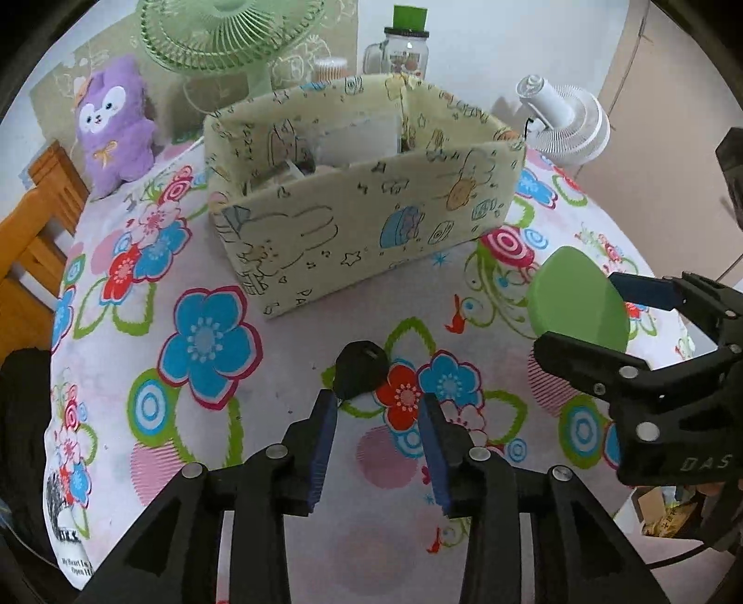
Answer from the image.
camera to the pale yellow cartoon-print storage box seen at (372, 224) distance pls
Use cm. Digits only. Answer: 14.6
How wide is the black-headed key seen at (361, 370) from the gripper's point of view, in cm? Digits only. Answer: 3.5
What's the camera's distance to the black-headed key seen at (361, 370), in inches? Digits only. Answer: 6.6
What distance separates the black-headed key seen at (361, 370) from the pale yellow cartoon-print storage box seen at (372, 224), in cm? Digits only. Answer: 8.4
